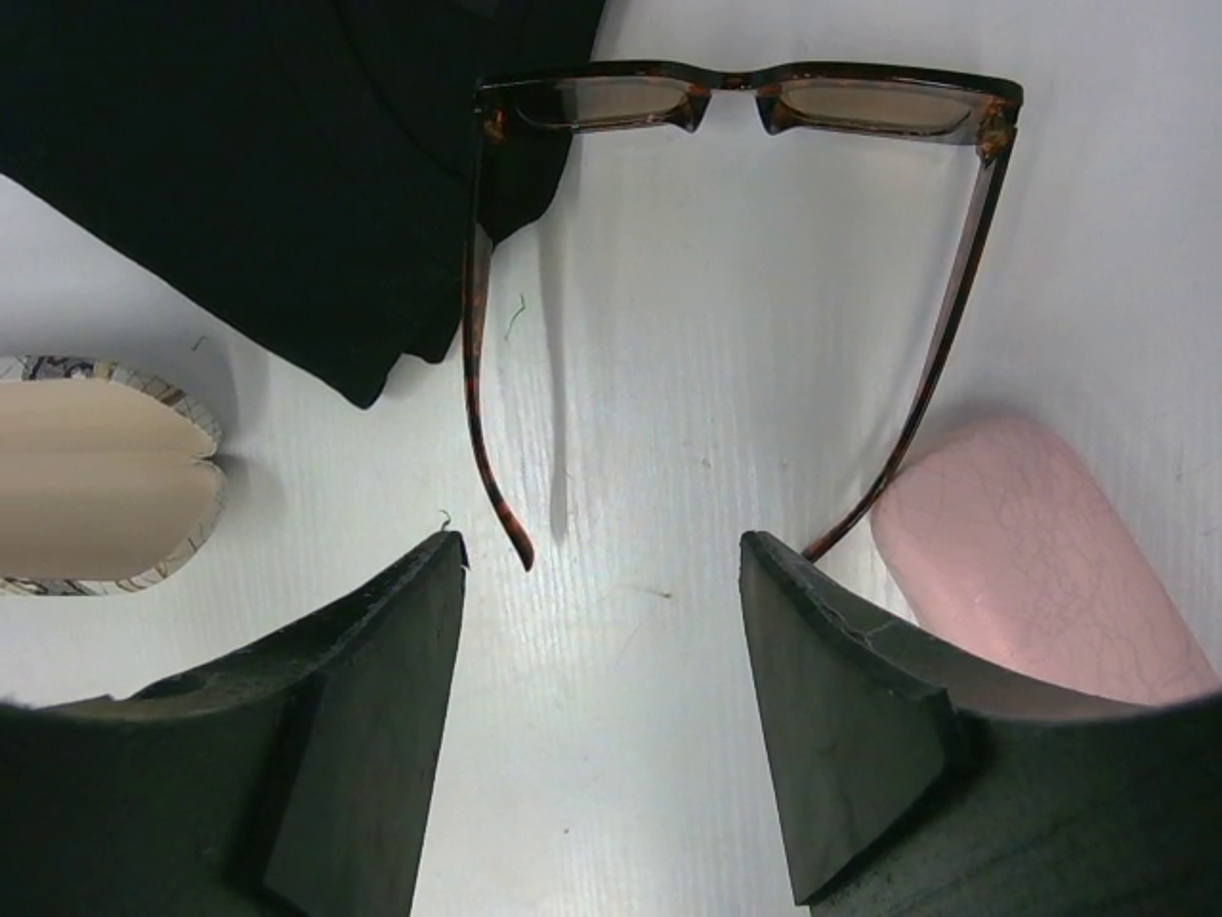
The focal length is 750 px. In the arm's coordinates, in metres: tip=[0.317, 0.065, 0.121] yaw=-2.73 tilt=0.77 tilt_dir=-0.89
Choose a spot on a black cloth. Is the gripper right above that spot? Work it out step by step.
Black cloth: at (270, 151)
Where the gripper would land: (686, 463)
Gap right in the picture ~ -0.140 m
Gap up in the picture ~ 0.106 m
Picture right, in the arm's axes = (cos(yaw), sin(yaw)) = (cos(-2.73), sin(-2.73)) = (-0.916, -0.400)
Picture up, in the arm's axes = (-sin(yaw), cos(yaw)) = (0.400, -0.916)
Move = gap right * picture right + gap up * picture up = -0.140 * (-0.916, -0.400) + 0.106 * (0.400, -0.916) = (0.171, -0.041) m
Target = tip + move = (0.317, 0.065) + (0.171, -0.041) = (0.488, 0.024) m
Distance to move = sqrt(0.171**2 + (-0.041)**2) = 0.176 m
Lined up (within 0.02 m)? 0.176 >= 0.02, so no
